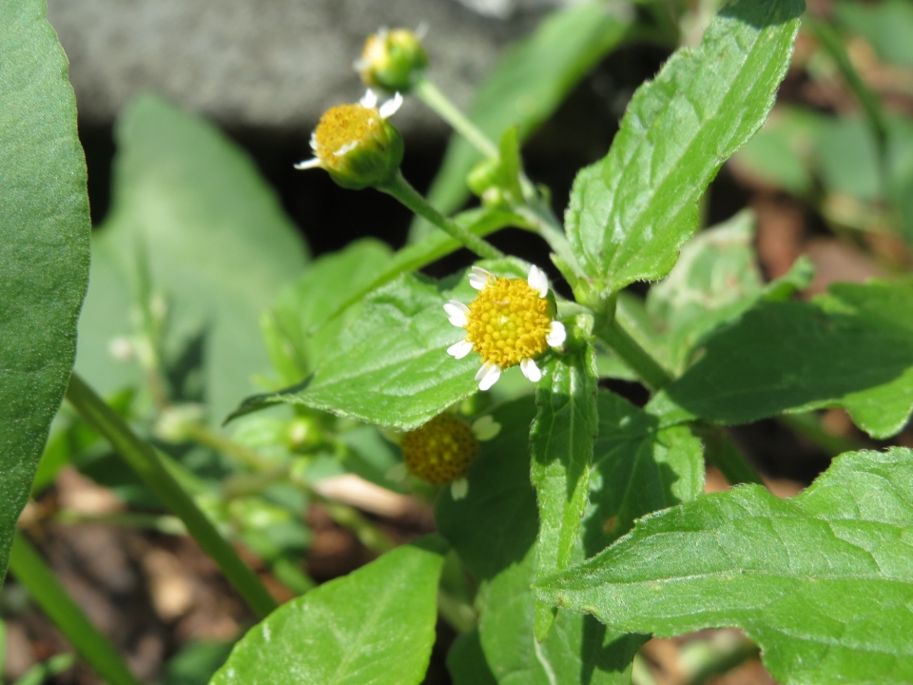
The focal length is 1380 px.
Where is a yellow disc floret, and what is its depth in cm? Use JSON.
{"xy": [508, 322], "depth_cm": 5.9}
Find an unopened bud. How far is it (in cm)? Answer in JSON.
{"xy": [392, 60], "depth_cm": 8.1}
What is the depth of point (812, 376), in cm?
6.7
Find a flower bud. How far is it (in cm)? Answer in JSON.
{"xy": [358, 143], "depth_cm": 6.2}
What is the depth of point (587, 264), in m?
0.063
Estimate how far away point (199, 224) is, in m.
0.112
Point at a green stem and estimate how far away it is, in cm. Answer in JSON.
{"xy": [169, 493], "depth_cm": 6.9}
